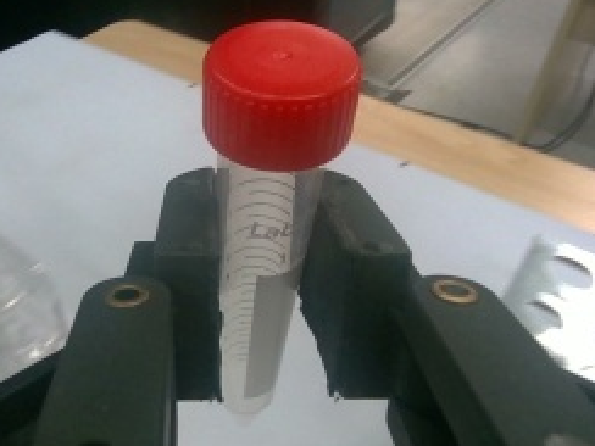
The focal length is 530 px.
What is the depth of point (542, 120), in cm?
154.5
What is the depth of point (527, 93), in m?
1.75
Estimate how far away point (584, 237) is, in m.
0.32
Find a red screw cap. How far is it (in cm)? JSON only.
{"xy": [281, 67], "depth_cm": 5.9}
